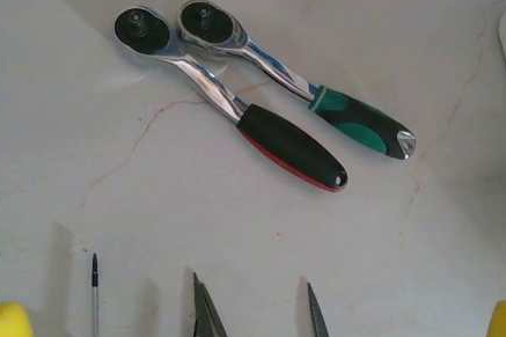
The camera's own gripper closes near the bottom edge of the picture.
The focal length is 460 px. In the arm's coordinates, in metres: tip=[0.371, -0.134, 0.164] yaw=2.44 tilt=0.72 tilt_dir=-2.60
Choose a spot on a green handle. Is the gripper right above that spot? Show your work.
Green handle: pixel (358, 124)
Going straight down, the gripper lands at: (182, 288)
Gap right in the image ~ 0.093 m
Gap up in the image ~ 0.087 m
Image right, in the arm's axes = (cos(yaw), sin(yaw)) = (cos(2.44), sin(2.44)) = (-0.764, 0.645)
Image up, in the arm's axes = (-sin(yaw), cos(yaw)) = (-0.645, -0.764)
Move = gap right * image right + gap up * image up = 0.093 * (-0.764, 0.645) + 0.087 * (-0.645, -0.764) = (-0.127, -0.006) m
New position = tip + move = (0.371, -0.134) + (-0.127, -0.006) = (0.244, -0.140) m
Length of the move = sqrt((-0.127)**2 + (-0.006)**2) = 0.127 m
Lined up (within 0.02 m)? 0.127 >= 0.02, so no
